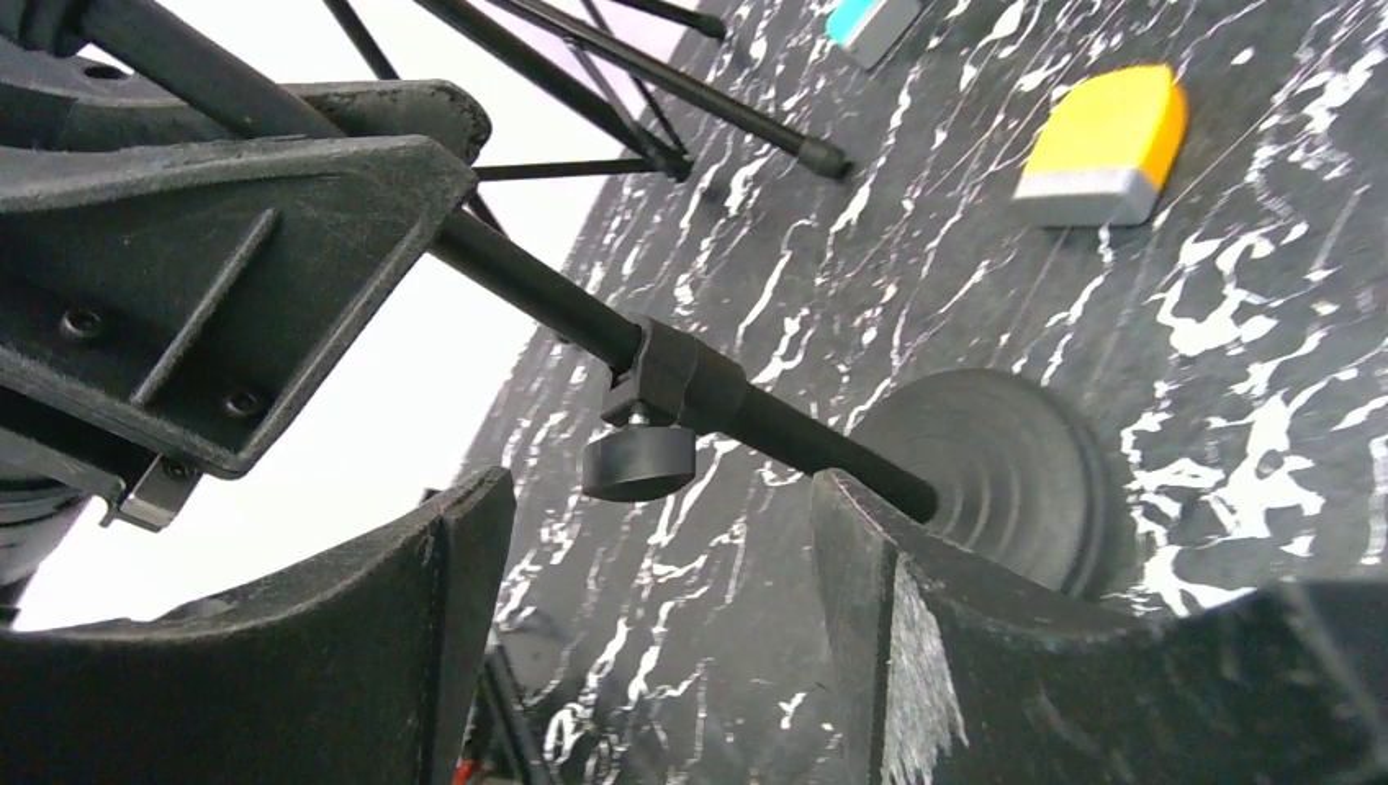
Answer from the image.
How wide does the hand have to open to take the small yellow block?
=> about 1.8in
